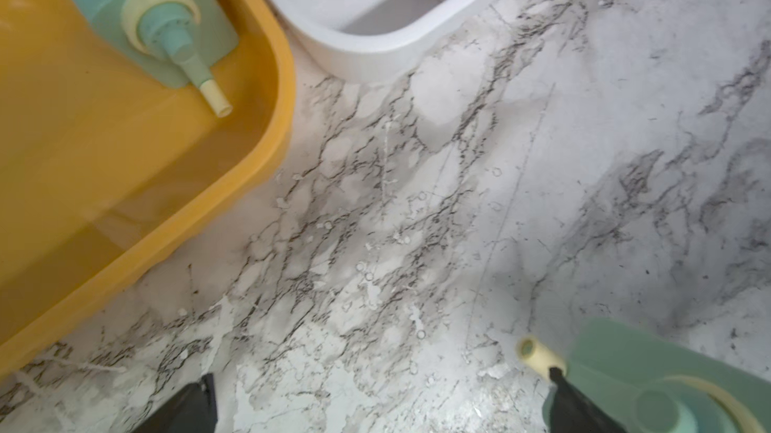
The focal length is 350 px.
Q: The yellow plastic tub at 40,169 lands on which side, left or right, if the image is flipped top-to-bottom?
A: left
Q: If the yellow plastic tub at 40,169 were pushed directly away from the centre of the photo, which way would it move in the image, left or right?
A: left
